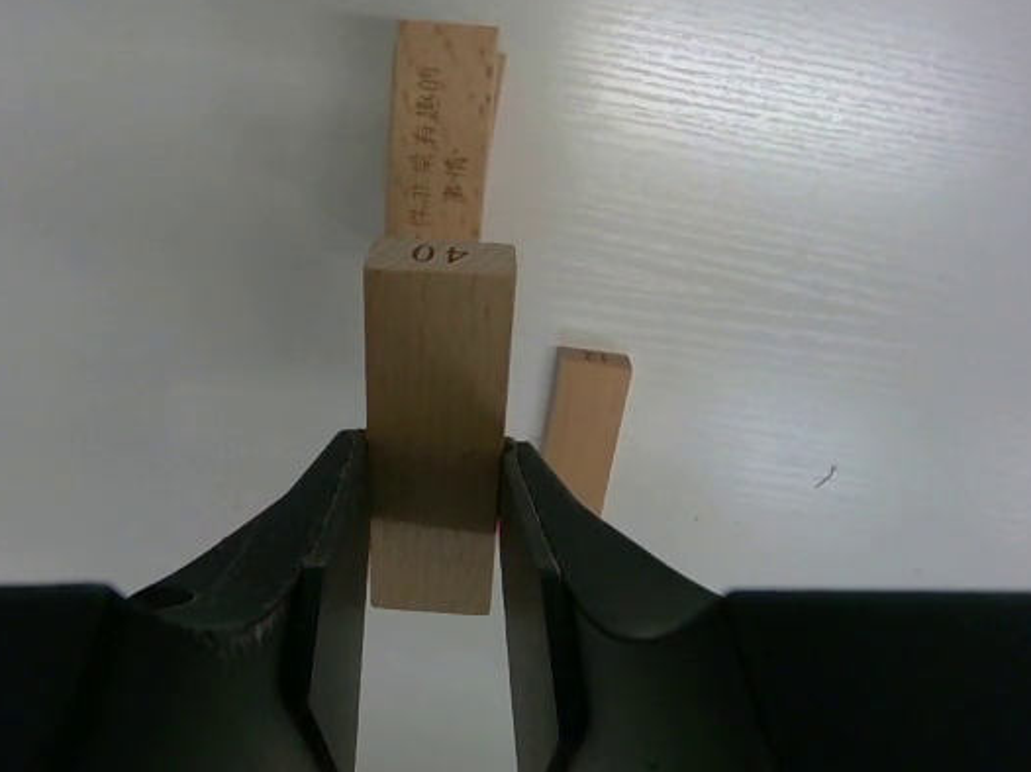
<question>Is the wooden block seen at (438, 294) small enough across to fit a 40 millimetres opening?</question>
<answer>yes</answer>
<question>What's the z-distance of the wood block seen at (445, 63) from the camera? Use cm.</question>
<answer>19.7 centimetres</answer>
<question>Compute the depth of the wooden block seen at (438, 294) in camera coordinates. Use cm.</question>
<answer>12.2 centimetres</answer>
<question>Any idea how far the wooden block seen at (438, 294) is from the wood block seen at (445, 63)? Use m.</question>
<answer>0.099 metres</answer>
